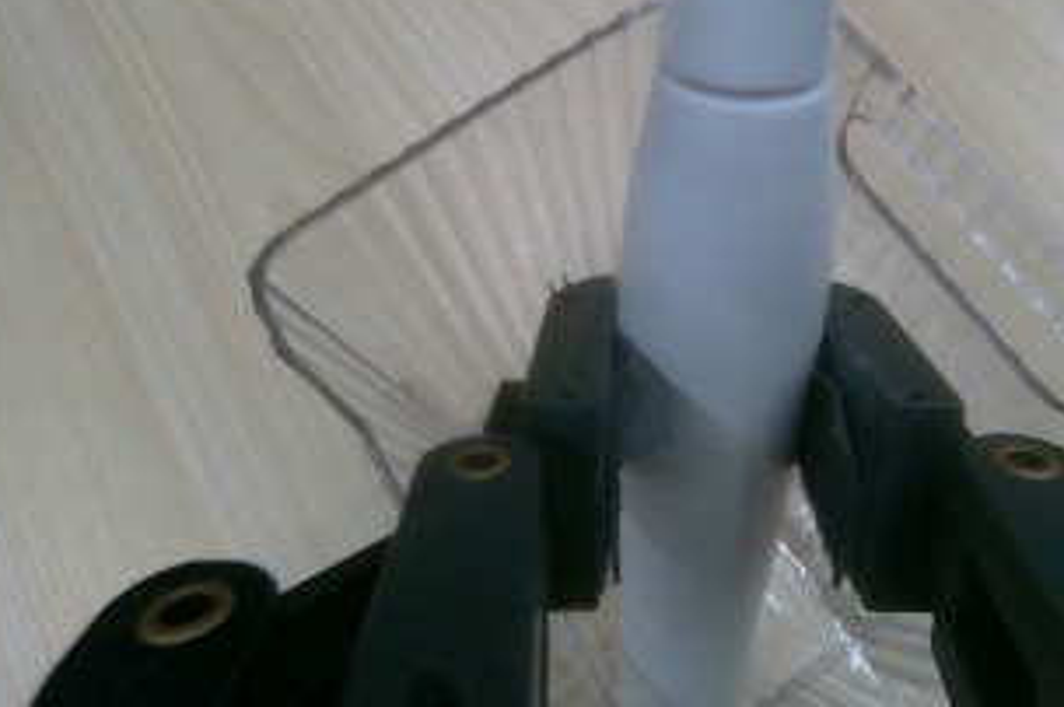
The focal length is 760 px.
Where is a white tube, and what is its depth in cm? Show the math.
Location: (726, 243)
Endpoints: (620, 279), (822, 292)
Size in the image = √((822 - 620)² + (292 - 279)²) = 202 px
Physical size ≈ 2.3 cm
Depth = focal length · physical size / size in the image = 760 · 2.3 / 202 = 8.7 cm
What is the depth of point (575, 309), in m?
0.09
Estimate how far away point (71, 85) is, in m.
0.24
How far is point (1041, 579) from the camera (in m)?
0.06
